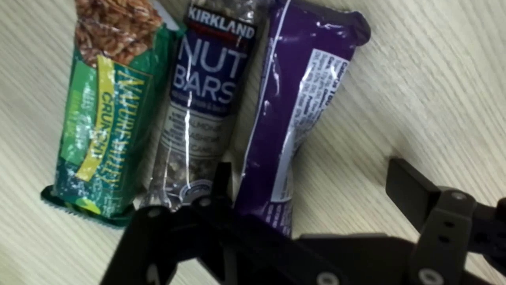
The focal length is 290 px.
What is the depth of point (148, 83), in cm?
12.9
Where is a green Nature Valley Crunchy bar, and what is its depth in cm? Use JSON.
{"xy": [114, 130], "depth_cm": 13.5}
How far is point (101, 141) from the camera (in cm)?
13.7
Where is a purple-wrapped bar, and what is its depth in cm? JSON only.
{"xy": [276, 111], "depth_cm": 12.9}
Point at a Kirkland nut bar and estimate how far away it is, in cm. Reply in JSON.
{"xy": [201, 107], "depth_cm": 13.4}
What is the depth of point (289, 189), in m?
0.148
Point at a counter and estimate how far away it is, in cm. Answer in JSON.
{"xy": [427, 99], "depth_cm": 14.6}
